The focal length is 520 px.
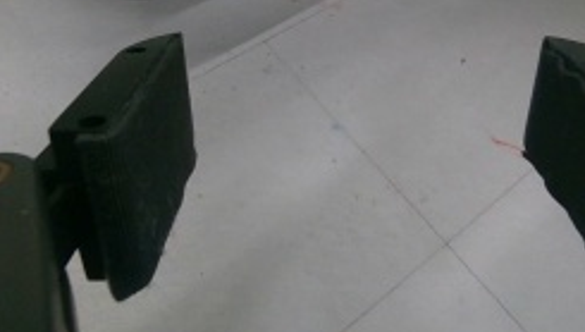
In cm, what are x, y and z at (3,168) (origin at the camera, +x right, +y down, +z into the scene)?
(-4.1, 0.0, 7.8)

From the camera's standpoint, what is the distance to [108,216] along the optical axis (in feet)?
0.261

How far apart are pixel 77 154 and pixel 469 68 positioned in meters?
0.145

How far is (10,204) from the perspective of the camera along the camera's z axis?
71 millimetres

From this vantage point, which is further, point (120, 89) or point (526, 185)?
point (526, 185)

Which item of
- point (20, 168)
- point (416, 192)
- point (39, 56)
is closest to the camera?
point (20, 168)

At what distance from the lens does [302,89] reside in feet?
0.575

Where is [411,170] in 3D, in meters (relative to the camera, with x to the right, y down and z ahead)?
(0.038, 0.001, 0.162)

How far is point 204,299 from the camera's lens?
0.144 m

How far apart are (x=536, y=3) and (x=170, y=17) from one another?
143 mm

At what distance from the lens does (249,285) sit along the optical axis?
0.146m

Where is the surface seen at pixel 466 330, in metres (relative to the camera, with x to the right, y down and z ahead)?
(0.047, 0.044, 0.141)

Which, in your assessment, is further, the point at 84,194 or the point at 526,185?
the point at 526,185

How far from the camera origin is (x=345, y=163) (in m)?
0.163

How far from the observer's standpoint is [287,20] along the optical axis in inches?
7.44

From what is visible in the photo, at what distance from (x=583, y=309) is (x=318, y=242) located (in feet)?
0.252

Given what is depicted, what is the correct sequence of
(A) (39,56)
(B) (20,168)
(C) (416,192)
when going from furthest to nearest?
(A) (39,56) > (C) (416,192) > (B) (20,168)

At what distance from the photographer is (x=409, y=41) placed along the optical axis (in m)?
0.185

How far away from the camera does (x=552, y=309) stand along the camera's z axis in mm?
143

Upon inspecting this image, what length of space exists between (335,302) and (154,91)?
8.1 centimetres

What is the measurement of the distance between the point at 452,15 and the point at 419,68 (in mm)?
31

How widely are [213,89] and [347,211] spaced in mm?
61

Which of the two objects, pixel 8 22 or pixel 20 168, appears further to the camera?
pixel 8 22
